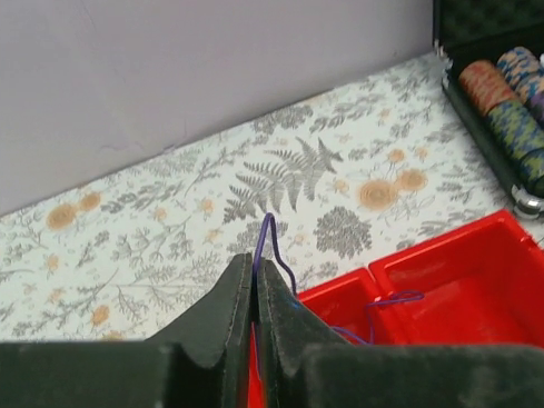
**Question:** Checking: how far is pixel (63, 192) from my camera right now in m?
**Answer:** 0.569 meters

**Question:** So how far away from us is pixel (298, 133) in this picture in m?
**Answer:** 0.548 meters

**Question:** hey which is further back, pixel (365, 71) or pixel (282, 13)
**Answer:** pixel (365, 71)

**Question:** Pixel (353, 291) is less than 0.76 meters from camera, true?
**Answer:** yes

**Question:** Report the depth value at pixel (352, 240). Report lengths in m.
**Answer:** 0.446 meters

